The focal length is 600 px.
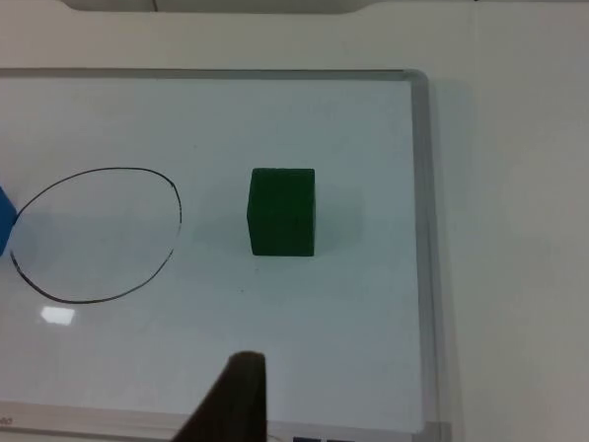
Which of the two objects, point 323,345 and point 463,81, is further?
point 463,81

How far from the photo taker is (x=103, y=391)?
0.41m

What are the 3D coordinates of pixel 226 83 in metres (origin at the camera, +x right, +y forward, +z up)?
(-0.070, 0.620, 0.141)

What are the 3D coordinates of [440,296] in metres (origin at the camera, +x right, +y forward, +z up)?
(0.106, 0.437, -0.055)

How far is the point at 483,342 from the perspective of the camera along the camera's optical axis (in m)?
0.41

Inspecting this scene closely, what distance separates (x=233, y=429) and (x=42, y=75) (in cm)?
65.2

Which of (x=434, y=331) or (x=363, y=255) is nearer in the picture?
(x=434, y=331)

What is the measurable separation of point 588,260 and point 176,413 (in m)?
0.32

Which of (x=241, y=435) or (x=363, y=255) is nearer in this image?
(x=241, y=435)

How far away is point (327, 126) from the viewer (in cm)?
56.4

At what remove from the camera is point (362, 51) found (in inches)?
25.43

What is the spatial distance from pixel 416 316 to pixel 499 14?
1.333 feet

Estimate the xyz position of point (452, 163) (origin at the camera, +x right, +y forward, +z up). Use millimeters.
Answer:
(137, 527, 50)

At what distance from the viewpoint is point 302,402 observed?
1.280ft

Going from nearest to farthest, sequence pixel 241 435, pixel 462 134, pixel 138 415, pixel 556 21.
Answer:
pixel 241 435
pixel 138 415
pixel 462 134
pixel 556 21

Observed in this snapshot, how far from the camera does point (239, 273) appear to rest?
1.510ft

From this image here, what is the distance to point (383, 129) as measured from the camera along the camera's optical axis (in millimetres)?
556

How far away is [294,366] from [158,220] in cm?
17.9

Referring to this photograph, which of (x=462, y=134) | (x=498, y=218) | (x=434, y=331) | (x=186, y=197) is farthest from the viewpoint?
(x=462, y=134)

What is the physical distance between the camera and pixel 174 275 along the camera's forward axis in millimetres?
464

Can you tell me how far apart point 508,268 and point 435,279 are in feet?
0.18

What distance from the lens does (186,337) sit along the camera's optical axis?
42.7cm

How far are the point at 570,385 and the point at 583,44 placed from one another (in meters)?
0.39
